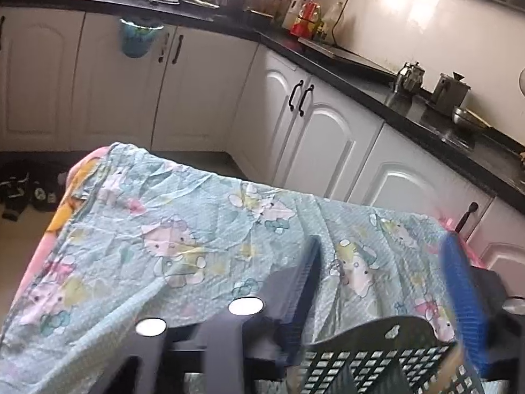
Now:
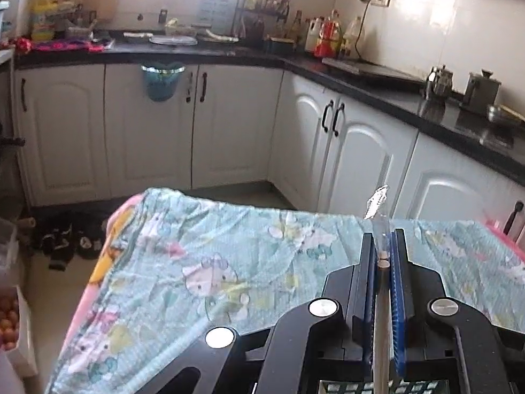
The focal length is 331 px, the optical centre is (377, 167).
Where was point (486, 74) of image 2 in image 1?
[457, 76]
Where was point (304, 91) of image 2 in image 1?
[275, 67]
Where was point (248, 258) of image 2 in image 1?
[207, 223]
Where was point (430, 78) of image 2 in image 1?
[402, 72]
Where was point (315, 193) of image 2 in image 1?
[272, 169]
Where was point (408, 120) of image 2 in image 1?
[375, 109]
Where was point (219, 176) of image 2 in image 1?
[179, 141]
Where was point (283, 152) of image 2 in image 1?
[245, 125]
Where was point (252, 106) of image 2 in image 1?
[221, 75]
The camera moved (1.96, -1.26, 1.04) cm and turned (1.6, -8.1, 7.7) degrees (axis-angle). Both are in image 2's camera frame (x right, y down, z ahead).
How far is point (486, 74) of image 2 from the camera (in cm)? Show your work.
In image 1: (457, 76)
Lens distortion: too large to triangulate
Estimated depth ≈ 123.9 cm
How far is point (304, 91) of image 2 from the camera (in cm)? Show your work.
In image 1: (275, 67)
Lens distortion: too large to triangulate
Estimated depth ≈ 135.3 cm
